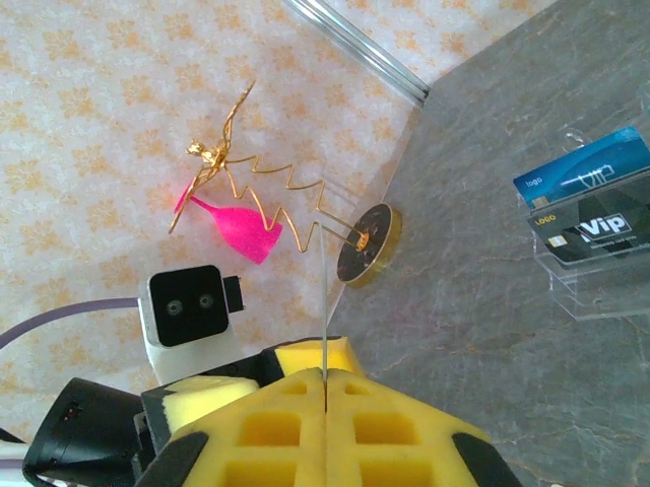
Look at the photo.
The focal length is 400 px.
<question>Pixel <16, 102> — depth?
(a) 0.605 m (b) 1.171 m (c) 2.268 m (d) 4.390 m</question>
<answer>a</answer>
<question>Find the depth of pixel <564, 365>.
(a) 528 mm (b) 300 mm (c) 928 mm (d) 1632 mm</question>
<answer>b</answer>
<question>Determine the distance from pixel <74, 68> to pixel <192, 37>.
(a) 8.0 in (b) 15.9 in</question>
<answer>a</answer>
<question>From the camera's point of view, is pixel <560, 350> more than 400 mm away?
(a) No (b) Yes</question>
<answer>a</answer>
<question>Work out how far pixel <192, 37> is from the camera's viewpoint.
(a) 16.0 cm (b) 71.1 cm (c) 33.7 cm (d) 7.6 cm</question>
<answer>b</answer>
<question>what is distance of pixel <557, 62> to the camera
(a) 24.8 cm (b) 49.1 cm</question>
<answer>b</answer>
